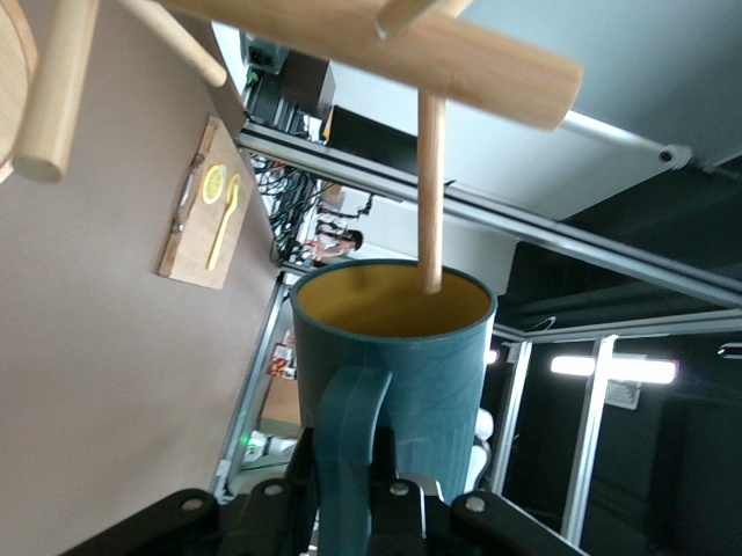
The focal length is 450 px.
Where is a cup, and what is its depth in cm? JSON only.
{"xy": [390, 353], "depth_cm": 13.8}
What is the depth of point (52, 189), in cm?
35.1
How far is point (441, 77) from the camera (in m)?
0.141
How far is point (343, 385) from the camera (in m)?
0.135
